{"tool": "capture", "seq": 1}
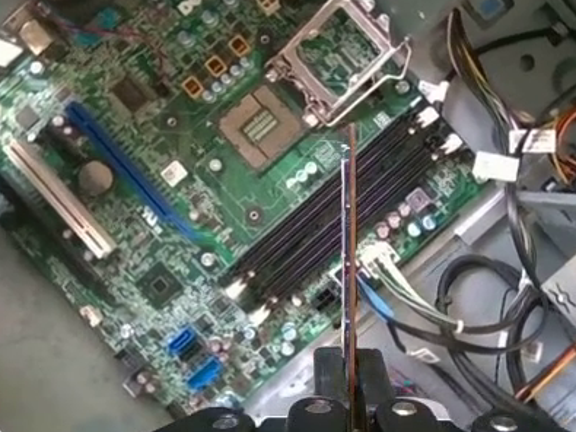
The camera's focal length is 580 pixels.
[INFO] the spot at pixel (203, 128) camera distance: 14in
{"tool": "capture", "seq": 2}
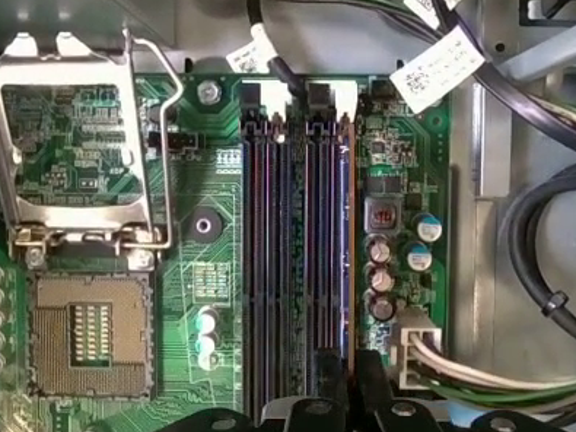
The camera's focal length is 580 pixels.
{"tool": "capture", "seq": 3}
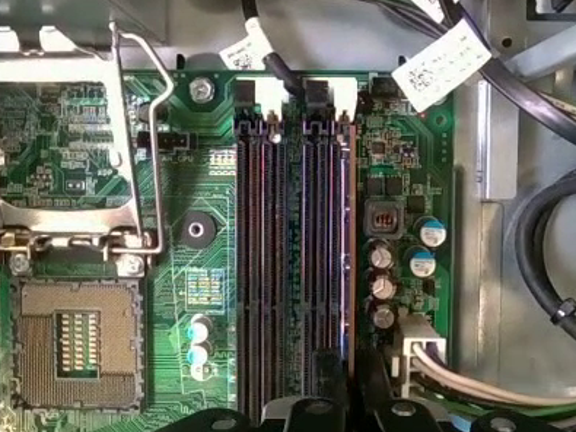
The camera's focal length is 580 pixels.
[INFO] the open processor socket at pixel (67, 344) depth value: 7in
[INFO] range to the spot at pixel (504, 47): 7in
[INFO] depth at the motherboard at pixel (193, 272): 7in
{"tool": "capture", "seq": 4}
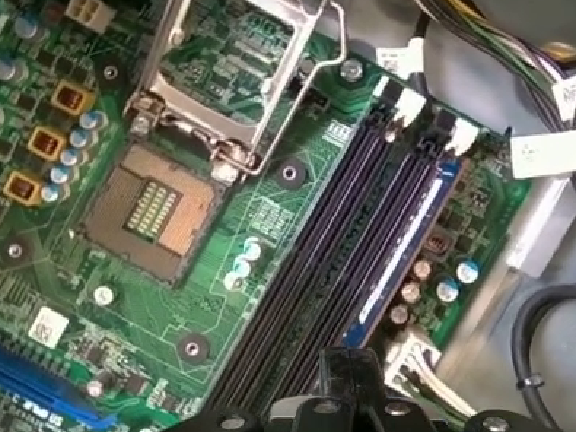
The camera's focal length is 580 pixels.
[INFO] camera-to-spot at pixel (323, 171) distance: 8in
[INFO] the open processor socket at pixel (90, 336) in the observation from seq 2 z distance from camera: 8in
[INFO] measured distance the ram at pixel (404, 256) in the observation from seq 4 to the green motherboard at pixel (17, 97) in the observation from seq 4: 6in
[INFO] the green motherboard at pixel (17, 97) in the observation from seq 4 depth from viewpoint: 8in
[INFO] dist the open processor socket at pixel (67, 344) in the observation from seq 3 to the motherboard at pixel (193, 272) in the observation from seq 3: 2in
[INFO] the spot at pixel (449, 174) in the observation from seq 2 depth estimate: 7in
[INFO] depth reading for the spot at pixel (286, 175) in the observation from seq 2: 7in
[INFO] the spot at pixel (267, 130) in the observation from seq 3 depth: 7in
